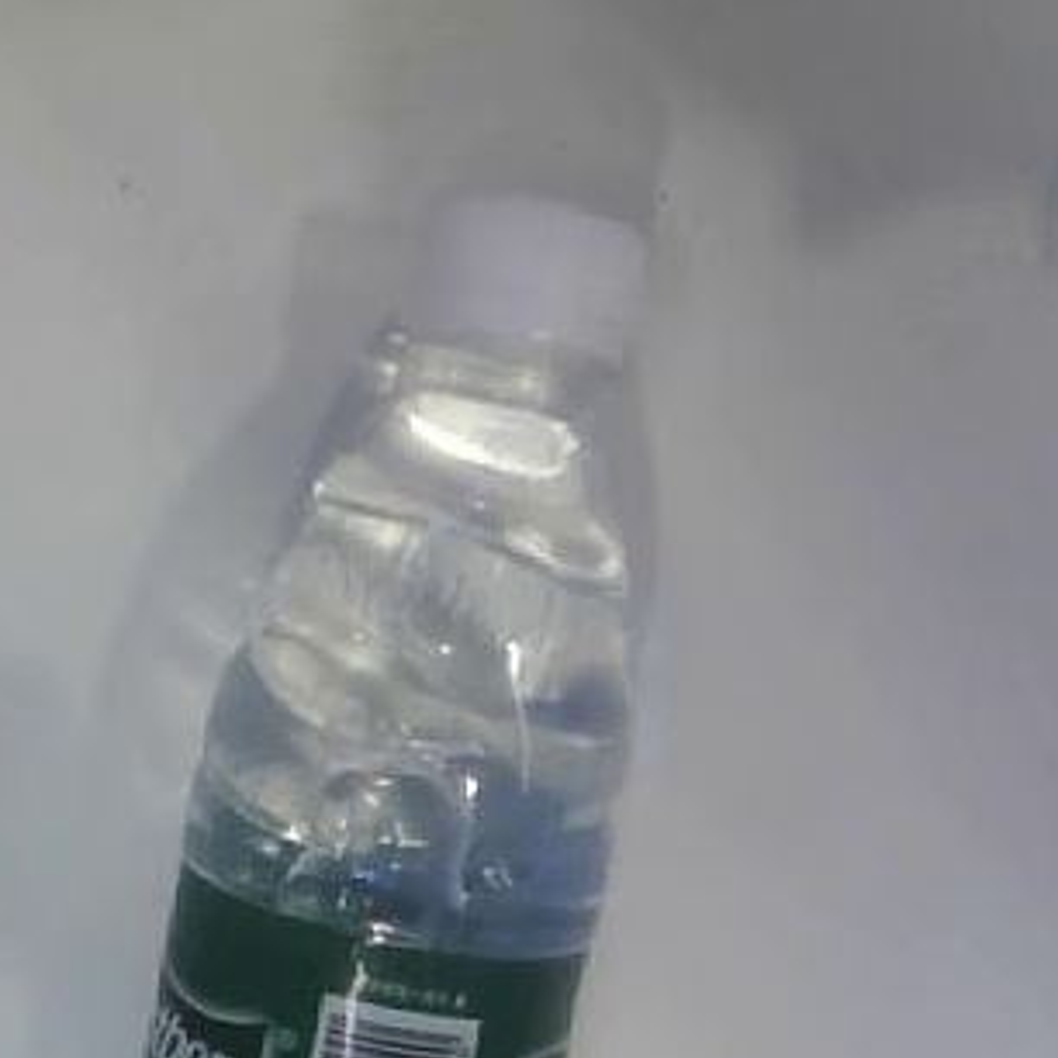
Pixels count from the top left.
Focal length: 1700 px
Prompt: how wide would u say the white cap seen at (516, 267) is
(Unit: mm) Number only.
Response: 18

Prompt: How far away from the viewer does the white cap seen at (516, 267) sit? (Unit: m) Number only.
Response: 0.218

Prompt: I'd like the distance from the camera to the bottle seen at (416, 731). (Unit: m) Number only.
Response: 0.220

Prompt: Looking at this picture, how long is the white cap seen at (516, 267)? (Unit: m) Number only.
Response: 0.029

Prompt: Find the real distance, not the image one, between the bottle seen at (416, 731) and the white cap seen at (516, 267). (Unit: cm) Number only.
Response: 6.0

